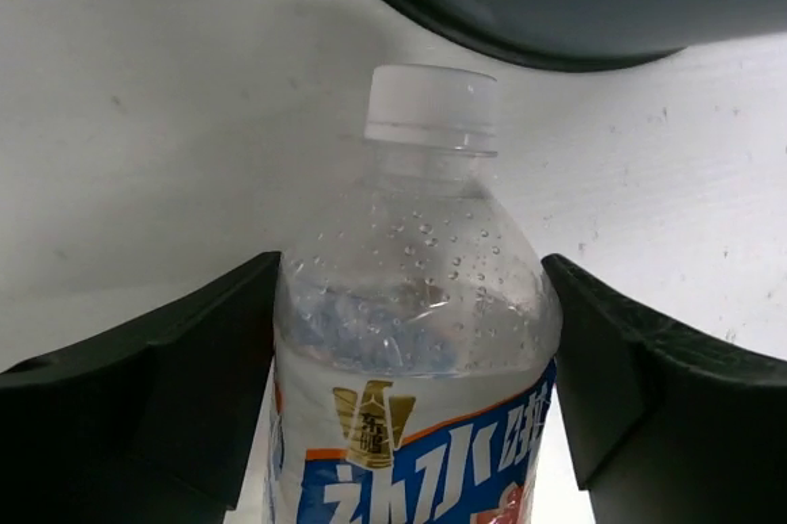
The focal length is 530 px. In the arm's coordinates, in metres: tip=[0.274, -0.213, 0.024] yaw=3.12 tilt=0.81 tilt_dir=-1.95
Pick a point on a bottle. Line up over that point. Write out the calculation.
Bottle: pixel (419, 321)
Spot straight below the gripper: (409, 264)
Gap right in the picture ≈ -0.013 m
Gap up in the picture ≈ 0.001 m
Picture right, in the arm's axes = (cos(yaw), sin(yaw)) = (cos(3.12), sin(3.12)) = (-1.000, 0.022)
Picture up, in the arm's axes = (-sin(yaw), cos(yaw)) = (-0.022, -1.000)
Move = gap right × picture right + gap up × picture up = -0.013 × (-1.000, 0.022) + 0.001 × (-0.022, -1.000) = (0.013, -0.001) m
New position = tip + move = (0.274, -0.213) + (0.013, -0.001) = (0.287, -0.214) m
Length of the move = √(0.013² + (-0.001)²) = 0.013 m
Already lined up (within 0.02 m)? 0.013 < 0.02, so yes
